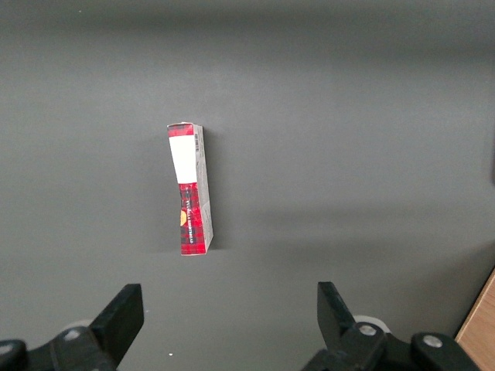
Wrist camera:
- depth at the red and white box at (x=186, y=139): 43.9 cm
